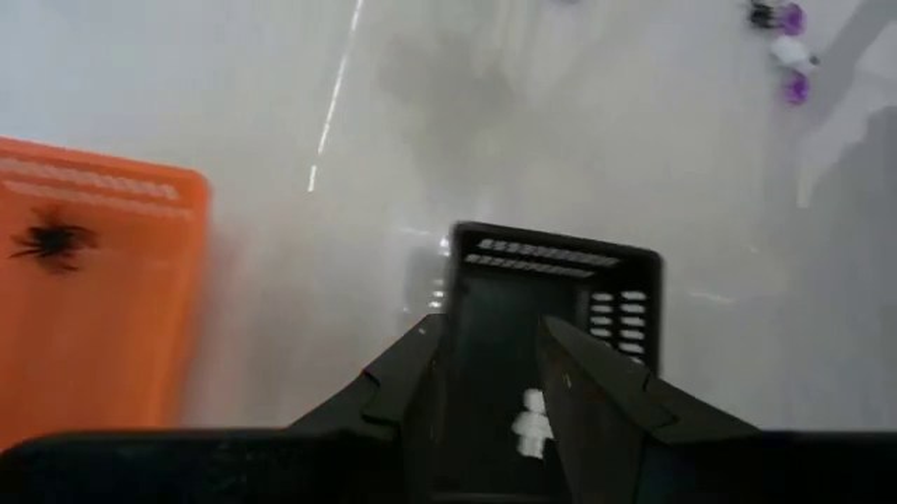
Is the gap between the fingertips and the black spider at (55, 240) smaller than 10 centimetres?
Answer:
Nope
